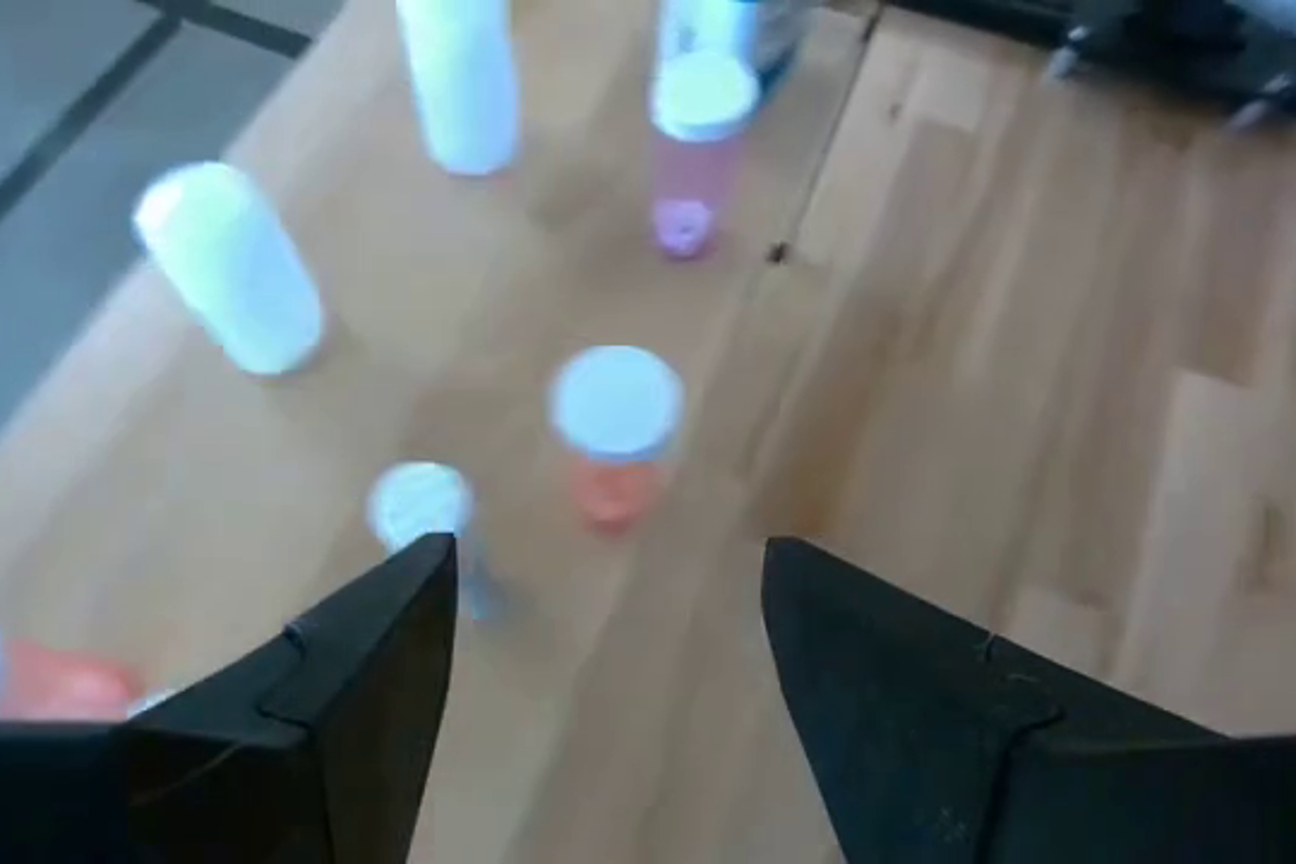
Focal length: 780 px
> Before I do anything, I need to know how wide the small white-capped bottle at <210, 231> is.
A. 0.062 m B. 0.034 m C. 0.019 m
B
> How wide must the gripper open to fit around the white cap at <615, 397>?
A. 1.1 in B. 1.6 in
A
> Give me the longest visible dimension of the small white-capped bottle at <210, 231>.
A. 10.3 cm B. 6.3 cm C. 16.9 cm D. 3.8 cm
B
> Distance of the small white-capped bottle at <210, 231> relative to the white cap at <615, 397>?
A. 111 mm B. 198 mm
A
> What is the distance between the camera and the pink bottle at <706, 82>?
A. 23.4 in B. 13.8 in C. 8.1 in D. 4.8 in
C
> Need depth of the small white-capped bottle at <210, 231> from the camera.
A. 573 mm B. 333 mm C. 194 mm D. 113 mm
C
